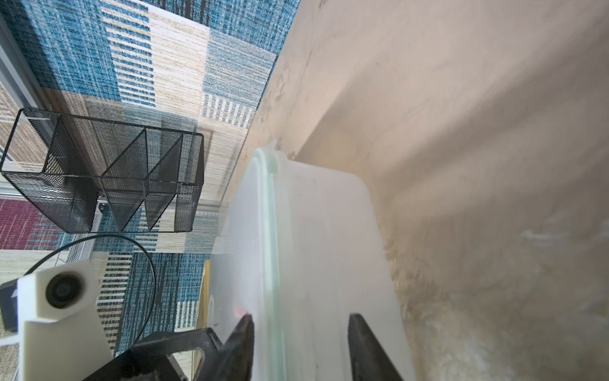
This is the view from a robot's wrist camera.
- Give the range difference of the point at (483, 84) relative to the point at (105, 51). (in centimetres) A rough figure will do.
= -30
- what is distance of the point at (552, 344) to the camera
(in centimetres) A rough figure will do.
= 8
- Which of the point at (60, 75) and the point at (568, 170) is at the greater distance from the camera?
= point at (60, 75)
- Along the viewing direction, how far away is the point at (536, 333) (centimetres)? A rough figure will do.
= 8
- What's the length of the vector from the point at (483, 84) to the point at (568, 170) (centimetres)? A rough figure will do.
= 4
